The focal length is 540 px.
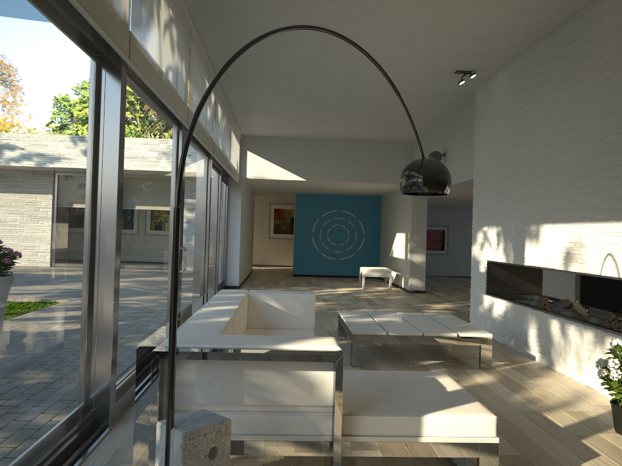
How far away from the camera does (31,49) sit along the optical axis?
2250 millimetres

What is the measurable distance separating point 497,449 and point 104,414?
82.0 inches

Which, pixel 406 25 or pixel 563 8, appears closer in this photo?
pixel 563 8

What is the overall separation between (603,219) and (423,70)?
2.88 metres

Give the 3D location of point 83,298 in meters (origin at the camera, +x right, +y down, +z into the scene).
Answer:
(-1.24, 0.39, 2.93)

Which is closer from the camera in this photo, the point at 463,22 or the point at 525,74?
the point at 463,22

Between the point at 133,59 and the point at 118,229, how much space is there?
40.0 inches

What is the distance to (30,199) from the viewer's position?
229cm

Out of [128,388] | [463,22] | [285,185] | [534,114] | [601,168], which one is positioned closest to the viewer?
[128,388]

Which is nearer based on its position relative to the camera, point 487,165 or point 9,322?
point 9,322

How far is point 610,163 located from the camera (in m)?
4.01

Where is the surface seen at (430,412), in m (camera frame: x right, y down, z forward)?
(0.52, 0.81, 2.34)

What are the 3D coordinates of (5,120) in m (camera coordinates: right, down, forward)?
(-1.17, -0.41, 2.06)

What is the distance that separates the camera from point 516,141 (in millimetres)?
5674

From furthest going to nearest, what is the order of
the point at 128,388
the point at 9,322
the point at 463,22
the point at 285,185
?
1. the point at 285,185
2. the point at 463,22
3. the point at 128,388
4. the point at 9,322

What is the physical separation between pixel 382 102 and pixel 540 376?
4.52m

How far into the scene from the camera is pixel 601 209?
4101mm

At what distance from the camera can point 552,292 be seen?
8939 millimetres

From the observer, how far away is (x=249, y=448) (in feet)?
7.40

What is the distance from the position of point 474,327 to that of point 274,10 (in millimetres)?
3367

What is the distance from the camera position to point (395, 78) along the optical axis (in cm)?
654

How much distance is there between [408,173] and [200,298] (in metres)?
1.81

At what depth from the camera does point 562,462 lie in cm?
275
